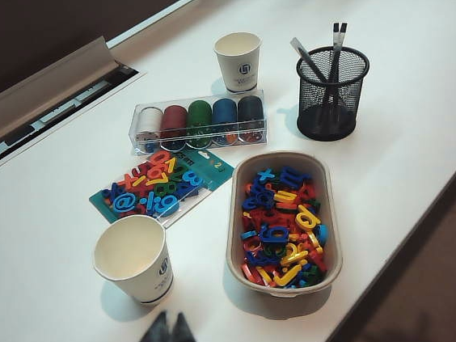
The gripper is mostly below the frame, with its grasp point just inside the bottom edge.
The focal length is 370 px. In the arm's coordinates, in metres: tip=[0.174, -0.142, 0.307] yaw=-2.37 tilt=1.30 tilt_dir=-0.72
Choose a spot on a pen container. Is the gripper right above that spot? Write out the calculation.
Pen container: pixel (331, 95)
Going straight down, the gripper lands: below the image
Error right in the image ≈ 0.122 m
Error up in the image ≈ 0.376 m
Image right, in the arm's axes = (cos(yaw), sin(yaw)) = (cos(-2.37), sin(-2.37)) = (-0.717, -0.697)
Image up, in the arm's axes = (-sin(yaw), cos(yaw)) = (0.697, -0.717)
Move = error right × image right + error up × image up = 0.122 × (-0.717, -0.697) + 0.376 × (0.697, -0.717) = (0.175, -0.355) m
Goal = tip + move = (0.174, -0.142) + (0.175, -0.355) = (0.349, -0.497) m
Distance to move = √(0.175² + (-0.355)²) = 0.396 m
Lined up (within 0.02 m)? 0.396 ≥ 0.02, so no
